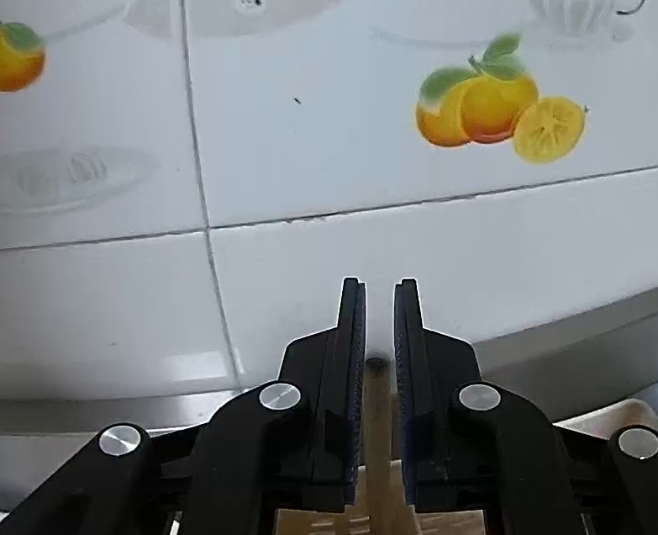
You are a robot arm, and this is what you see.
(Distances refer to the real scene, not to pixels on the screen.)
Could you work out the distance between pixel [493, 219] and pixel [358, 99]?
Approximately 4.2 inches
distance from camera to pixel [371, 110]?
Approximately 8.7 inches
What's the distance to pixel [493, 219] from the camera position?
Approximately 10.7 inches
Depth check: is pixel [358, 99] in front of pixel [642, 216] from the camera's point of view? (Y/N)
Y
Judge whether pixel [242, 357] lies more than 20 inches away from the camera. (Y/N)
N
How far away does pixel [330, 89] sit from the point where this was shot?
Approximately 8.3 inches
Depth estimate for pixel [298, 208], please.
Approximately 9.5 inches
